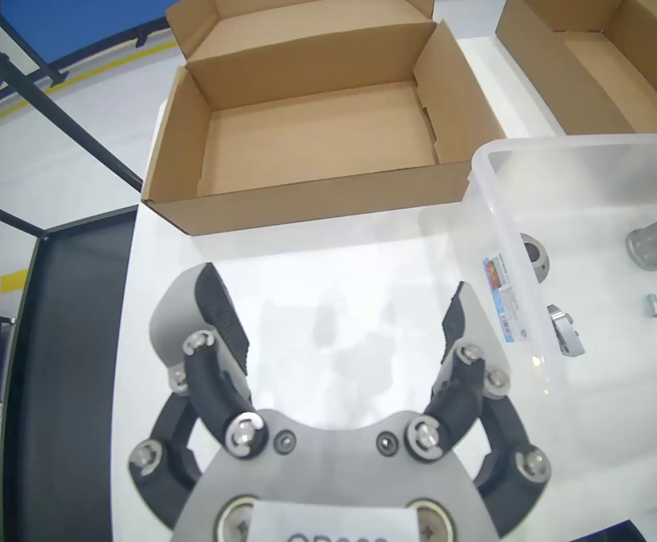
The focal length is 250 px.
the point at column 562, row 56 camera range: 24.5cm
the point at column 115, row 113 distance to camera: 130.0cm
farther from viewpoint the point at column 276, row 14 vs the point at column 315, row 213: the point at column 276, row 14
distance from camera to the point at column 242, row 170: 29.7cm
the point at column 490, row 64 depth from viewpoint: 31.7cm
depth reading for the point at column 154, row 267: 26.7cm
